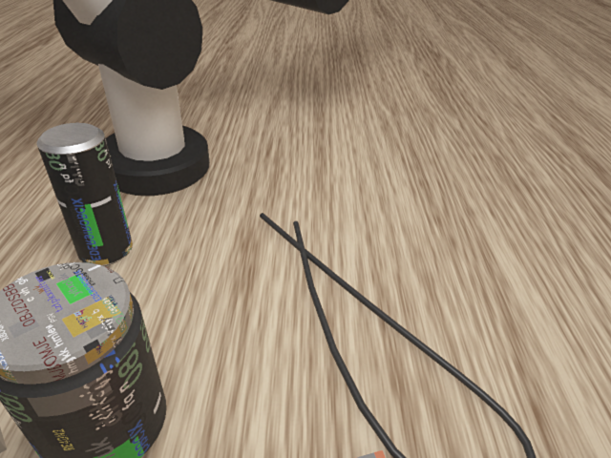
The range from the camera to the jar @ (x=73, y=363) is 229 mm.
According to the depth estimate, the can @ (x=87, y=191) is 399 mm from the camera.
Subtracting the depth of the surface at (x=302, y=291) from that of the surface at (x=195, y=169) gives 126 mm.
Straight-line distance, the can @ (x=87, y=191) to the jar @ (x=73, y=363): 210 mm.
